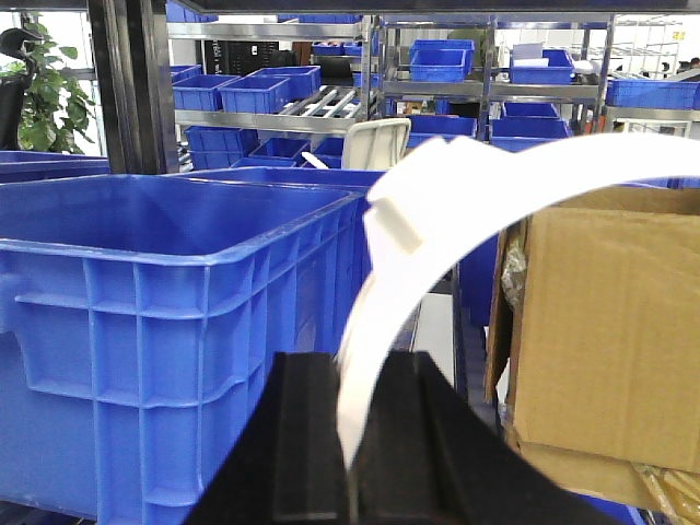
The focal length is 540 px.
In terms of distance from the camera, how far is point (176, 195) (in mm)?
699

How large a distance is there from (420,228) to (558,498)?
4.8cm

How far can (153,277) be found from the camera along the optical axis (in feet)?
0.872

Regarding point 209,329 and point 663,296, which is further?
point 663,296

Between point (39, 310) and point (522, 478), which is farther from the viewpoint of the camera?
point (39, 310)

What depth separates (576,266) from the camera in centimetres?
33.6

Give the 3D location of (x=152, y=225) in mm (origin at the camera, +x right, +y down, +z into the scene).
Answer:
(-259, -27, 709)

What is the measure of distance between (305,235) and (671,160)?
32.3 centimetres

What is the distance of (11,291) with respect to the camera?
272 millimetres

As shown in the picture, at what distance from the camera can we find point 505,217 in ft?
0.304

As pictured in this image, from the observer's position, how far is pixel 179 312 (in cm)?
26.9

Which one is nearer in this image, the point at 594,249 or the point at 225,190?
the point at 594,249

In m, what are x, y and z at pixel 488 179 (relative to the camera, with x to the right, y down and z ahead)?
(0.025, -0.012, 0.097)

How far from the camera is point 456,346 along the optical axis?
673mm

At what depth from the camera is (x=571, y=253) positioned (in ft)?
1.101

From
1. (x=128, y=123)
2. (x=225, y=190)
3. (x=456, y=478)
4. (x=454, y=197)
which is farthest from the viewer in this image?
(x=128, y=123)

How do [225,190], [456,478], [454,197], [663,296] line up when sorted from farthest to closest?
[225,190] → [663,296] → [454,197] → [456,478]

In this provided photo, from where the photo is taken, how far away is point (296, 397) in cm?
9.7

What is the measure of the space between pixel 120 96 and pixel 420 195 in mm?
955

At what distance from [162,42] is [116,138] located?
0.604 feet

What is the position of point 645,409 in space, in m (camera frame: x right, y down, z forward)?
(0.182, 0.101, 0.337)

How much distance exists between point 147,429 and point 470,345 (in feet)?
1.436

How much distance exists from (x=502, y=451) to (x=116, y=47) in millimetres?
991
